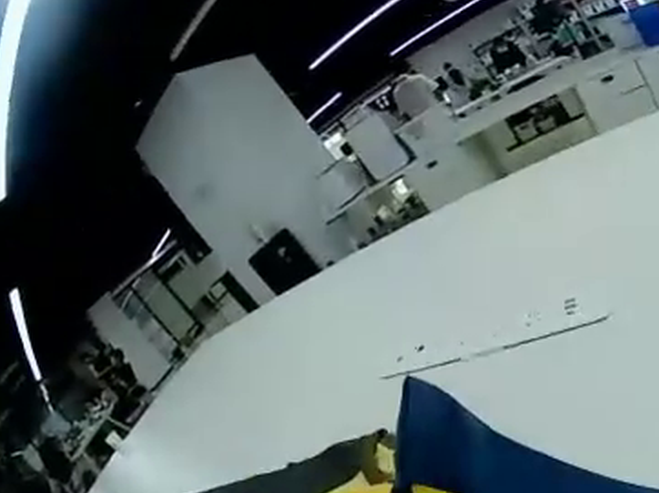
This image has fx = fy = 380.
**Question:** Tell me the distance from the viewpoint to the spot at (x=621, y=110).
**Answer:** 150.3 cm from the camera.

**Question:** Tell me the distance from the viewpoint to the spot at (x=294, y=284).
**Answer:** 283.2 cm from the camera.

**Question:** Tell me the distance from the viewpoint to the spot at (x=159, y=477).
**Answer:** 71.2 cm from the camera.

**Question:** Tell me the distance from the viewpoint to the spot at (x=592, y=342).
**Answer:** 26.7 cm from the camera.

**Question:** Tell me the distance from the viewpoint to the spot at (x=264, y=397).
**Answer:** 68.1 cm from the camera.

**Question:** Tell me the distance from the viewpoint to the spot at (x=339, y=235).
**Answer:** 306.4 cm from the camera.

